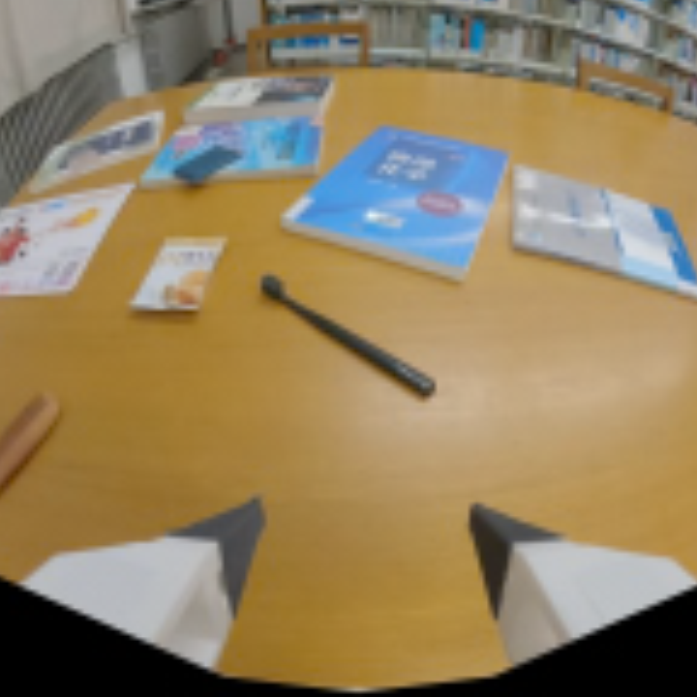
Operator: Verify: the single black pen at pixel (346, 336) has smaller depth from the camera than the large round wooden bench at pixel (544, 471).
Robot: no
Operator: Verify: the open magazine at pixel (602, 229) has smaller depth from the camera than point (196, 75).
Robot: yes
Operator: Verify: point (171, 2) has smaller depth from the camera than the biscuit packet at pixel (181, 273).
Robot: no
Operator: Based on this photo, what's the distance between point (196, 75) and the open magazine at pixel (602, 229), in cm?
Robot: Straight line: 391 cm.
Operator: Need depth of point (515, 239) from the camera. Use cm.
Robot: 42 cm or so.
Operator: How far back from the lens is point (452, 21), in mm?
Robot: Its depth is about 1864 mm.
